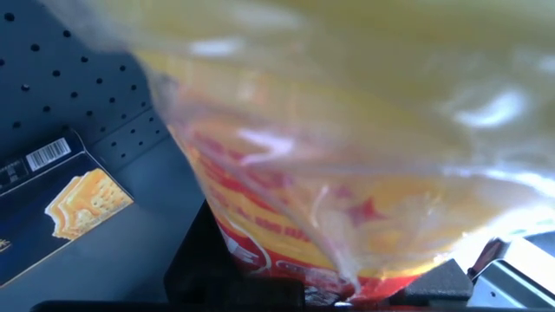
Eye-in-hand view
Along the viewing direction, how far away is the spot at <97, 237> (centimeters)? 32.7 centimeters
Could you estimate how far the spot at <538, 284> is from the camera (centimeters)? 40.1 centimeters
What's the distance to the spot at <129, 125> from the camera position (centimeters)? 34.3 centimeters
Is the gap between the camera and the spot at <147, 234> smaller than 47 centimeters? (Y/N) Y
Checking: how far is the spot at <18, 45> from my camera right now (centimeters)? 22.2 centimeters
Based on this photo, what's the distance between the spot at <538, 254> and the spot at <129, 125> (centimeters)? 59.6 centimeters
